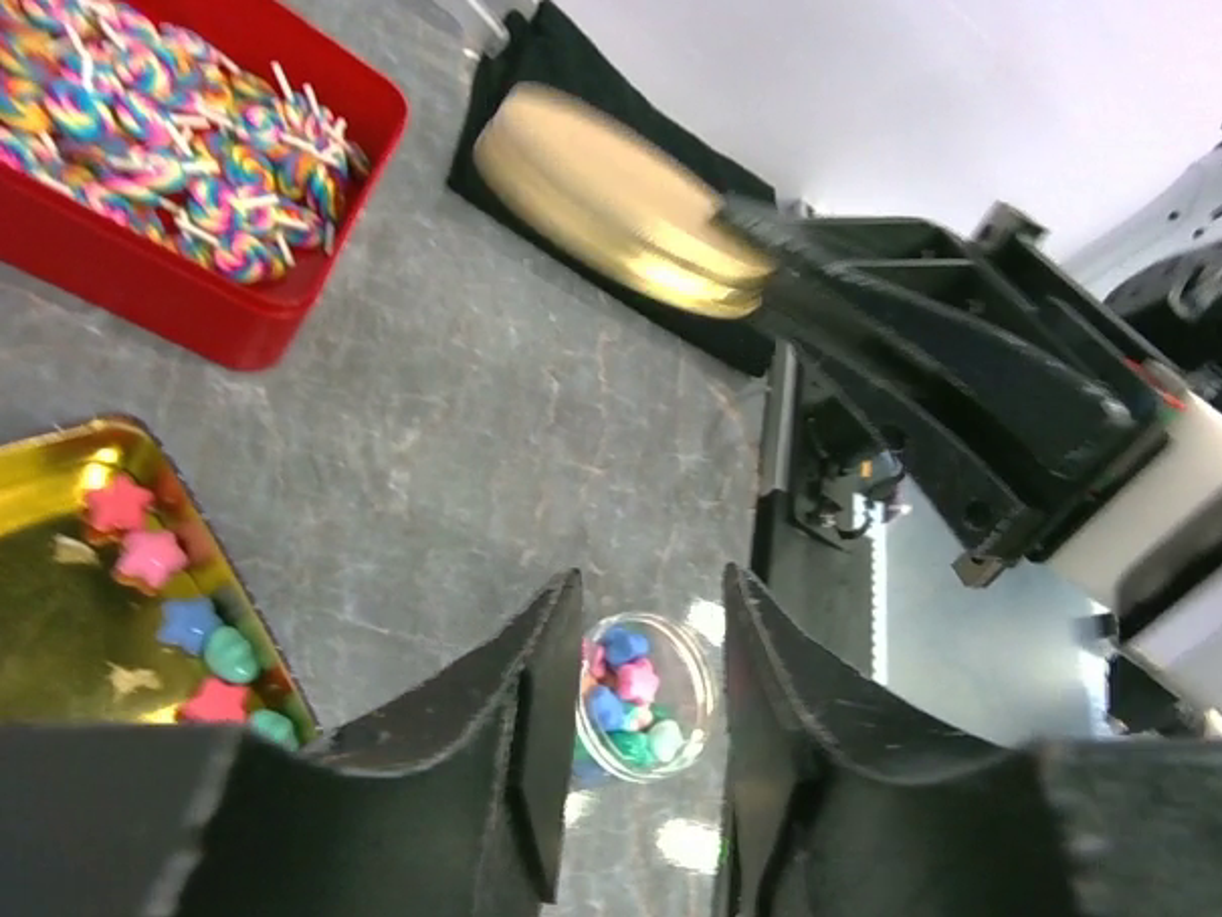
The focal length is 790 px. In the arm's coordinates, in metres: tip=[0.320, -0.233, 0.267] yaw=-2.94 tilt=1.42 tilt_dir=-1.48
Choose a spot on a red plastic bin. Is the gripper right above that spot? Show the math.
Red plastic bin: at (55, 241)
Where the gripper would land: (294, 774)
Gap right in the picture ≈ -0.146 m
Gap up in the picture ≈ 0.191 m
Picture right, in the arm's axes = (cos(yaw), sin(yaw)) = (cos(-2.94), sin(-2.94)) = (-0.980, -0.200)
Picture up, in the arm's axes = (-sin(yaw), cos(yaw)) = (0.200, -0.980)
Move = gap right × picture right + gap up × picture up = -0.146 × (-0.980, -0.200) + 0.191 × (0.200, -0.980) = (0.181, -0.158) m
Goal = tip + move = (0.320, -0.233) + (0.181, -0.158) = (0.501, -0.391) m
Length of the move = √(0.181² + (-0.158)²) = 0.240 m
Lined up (within 0.02 m)? 0.240 ≥ 0.02, so no
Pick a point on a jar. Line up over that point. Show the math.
Jar: at (643, 752)
Where the gripper would land: (294, 774)
Gap right in the picture ≈ 0.157 m
Gap up in the picture ≈ 0.021 m
Picture right, in the arm's axes = (cos(yaw), sin(yaw)) = (cos(-2.94), sin(-2.94)) = (-0.980, -0.200)
Picture up, in the arm's axes = (-sin(yaw), cos(yaw)) = (0.200, -0.980)
Move = gap right × picture right + gap up × picture up = 0.157 × (-0.980, -0.200) + 0.021 × (0.200, -0.980) = (-0.150, -0.052) m
Goal = tip + move = (0.320, -0.233) + (-0.150, -0.052) = (0.170, -0.285) m
Length of the move = √((-0.150)² + (-0.052)²) = 0.159 m
Already lined up (within 0.02 m)? 0.159 ≥ 0.02, so no
